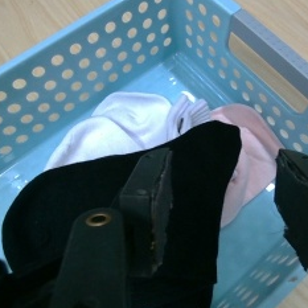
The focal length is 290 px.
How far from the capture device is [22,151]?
0.854ft

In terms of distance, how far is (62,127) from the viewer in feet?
0.878

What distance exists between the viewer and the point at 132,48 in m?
0.246

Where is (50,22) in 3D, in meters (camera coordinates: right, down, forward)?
(-0.107, -0.139, 0.323)

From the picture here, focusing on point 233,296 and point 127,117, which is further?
point 127,117

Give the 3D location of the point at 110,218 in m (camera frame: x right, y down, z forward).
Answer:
(-0.010, 0.015, 0.071)

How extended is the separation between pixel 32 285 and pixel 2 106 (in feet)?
0.592

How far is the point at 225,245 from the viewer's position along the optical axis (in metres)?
0.215

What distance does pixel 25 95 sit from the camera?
0.727 feet

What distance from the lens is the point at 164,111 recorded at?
251 mm

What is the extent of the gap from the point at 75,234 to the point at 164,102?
19.8 cm

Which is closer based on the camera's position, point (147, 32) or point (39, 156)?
point (147, 32)

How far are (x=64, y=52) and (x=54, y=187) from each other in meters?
0.095

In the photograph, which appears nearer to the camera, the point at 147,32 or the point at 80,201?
the point at 80,201

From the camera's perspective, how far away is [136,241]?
0.249 feet

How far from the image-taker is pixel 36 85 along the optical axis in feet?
0.724

